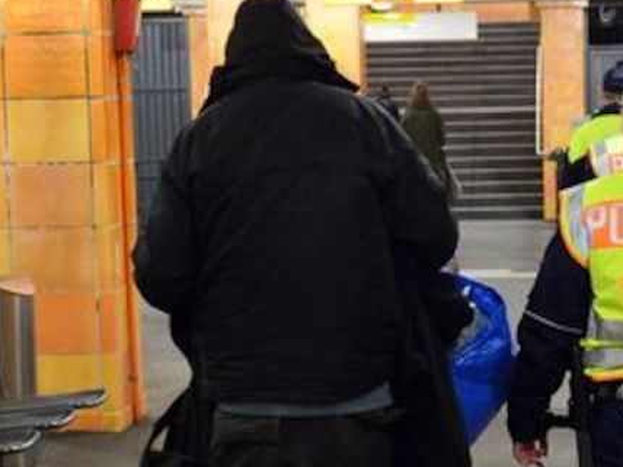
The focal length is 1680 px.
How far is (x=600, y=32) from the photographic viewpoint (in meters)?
19.5

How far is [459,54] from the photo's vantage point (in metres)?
24.4

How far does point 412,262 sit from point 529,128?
19701 millimetres

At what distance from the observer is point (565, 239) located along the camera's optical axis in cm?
377

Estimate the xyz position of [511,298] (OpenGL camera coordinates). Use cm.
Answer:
(147, -48, -1227)

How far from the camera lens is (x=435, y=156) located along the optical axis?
13.3m

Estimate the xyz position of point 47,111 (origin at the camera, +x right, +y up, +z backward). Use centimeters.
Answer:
(-119, 55, -762)

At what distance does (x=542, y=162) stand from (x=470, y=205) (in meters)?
1.09

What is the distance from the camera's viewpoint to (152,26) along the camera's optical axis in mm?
15954

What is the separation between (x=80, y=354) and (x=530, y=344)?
422 centimetres

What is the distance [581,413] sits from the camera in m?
3.93

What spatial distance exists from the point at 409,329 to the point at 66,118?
4468 millimetres

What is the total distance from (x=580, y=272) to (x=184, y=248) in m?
0.96

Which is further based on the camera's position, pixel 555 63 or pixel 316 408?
pixel 555 63

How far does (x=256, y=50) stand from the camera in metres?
3.43

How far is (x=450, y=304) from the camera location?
3.47 meters

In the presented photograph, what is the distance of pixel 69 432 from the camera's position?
7626 millimetres

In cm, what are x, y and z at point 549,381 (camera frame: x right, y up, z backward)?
(54, -34, -379)

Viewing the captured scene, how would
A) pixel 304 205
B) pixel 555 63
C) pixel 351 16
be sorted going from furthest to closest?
pixel 555 63, pixel 351 16, pixel 304 205

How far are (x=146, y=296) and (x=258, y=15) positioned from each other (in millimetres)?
623

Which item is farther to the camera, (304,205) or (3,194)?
(3,194)

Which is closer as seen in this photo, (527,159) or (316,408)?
(316,408)

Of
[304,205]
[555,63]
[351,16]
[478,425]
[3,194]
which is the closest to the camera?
[304,205]
